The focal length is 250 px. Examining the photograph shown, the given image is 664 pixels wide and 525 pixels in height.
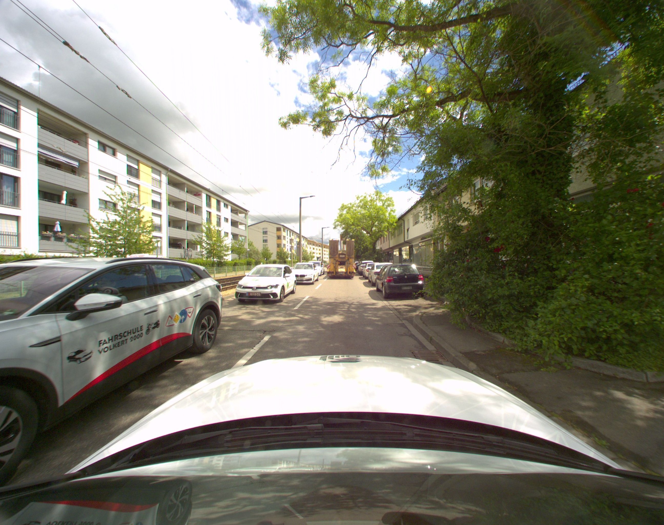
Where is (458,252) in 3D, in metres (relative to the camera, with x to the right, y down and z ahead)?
(2.82, -0.19, 5.76)

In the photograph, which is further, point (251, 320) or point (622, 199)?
point (251, 320)

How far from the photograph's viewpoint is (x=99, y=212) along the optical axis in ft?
76.3

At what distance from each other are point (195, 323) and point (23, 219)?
24.8 m

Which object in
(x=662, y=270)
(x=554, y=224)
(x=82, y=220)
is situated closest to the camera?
(x=662, y=270)

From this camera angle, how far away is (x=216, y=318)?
15.3 feet

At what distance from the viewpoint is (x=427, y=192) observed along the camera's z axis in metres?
5.62

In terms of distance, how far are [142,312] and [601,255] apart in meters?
6.06

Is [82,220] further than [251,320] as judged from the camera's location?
Yes

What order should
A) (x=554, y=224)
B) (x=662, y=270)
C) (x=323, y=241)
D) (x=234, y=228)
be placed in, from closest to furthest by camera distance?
(x=662, y=270) → (x=554, y=224) → (x=234, y=228) → (x=323, y=241)

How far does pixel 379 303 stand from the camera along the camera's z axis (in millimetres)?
9283

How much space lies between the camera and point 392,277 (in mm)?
10189

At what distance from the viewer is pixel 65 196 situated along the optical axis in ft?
68.1

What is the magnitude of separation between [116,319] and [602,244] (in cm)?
618

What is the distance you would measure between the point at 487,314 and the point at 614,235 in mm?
2270

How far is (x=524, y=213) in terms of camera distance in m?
4.99

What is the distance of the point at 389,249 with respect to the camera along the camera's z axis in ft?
151

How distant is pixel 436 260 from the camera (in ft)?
19.7

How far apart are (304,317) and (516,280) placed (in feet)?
16.5

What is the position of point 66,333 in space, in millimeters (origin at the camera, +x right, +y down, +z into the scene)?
(-2275, 602, 2093)

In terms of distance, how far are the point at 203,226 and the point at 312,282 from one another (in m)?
26.0

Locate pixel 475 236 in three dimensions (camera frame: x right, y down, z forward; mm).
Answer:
(3035, -527, 5445)

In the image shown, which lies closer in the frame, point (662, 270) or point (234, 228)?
point (662, 270)
